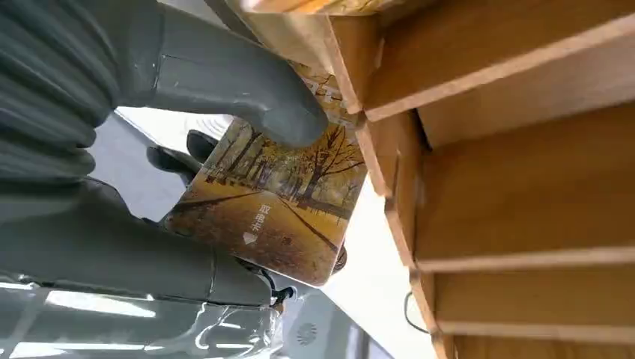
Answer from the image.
Operator: Tell me the distance from the viewpoint to point (588, 300). A rough figure will do.
Robot: It's roughly 87 mm from the lens.
Operator: Find the real distance, not the image one, between point (474, 39) and point (495, 190). A rough figure will do.
Robot: Best guess: 46 mm.
Operator: What is the Euclidean distance between point (346, 288) and point (588, 300)? A rough figure will do.
Robot: Just about 273 mm.
Operator: i need the depth for point (597, 56)
A rough figure will do.
Robot: Close to 93 mm.
